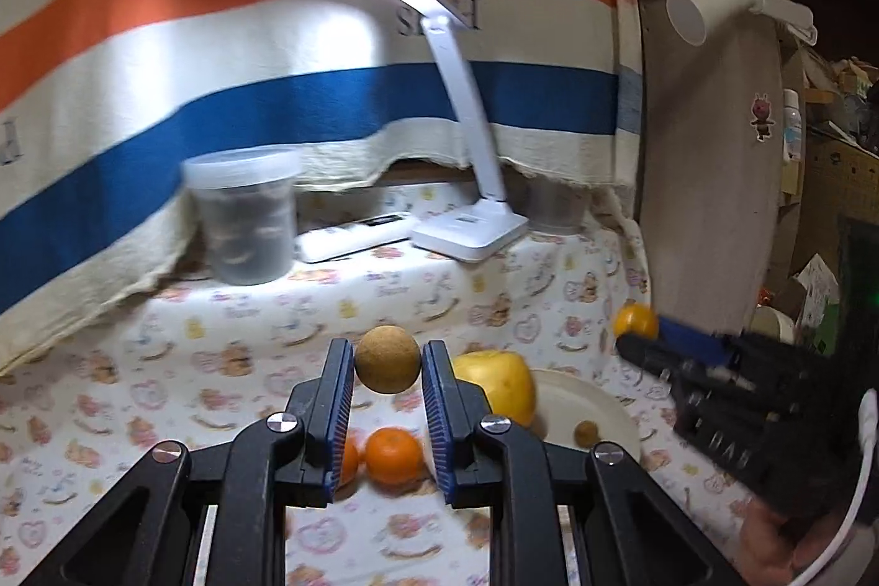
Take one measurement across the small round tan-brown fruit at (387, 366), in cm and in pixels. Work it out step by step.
Actual span ≈ 2.3 cm
Opposite edges: (387, 325), (387, 393)
Span in the image = 393 − 325 = 68 px
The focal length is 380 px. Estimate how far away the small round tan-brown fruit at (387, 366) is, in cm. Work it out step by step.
Depth = focal length × actual span / span in the image = 380 × 2.3 / 68 = 12.9 cm
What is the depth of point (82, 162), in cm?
20.2
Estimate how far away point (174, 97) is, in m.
0.261
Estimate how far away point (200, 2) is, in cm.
25.5
